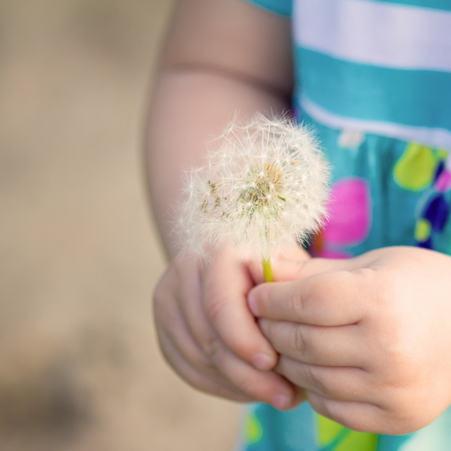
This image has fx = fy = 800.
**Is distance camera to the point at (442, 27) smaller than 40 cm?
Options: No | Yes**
Yes

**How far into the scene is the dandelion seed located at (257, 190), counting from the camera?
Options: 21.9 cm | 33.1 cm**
21.9 cm

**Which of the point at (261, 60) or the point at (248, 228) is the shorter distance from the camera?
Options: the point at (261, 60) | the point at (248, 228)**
the point at (248, 228)

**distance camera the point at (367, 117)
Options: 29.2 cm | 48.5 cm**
29.2 cm

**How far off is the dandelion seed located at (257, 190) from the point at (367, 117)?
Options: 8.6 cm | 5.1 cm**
8.6 cm

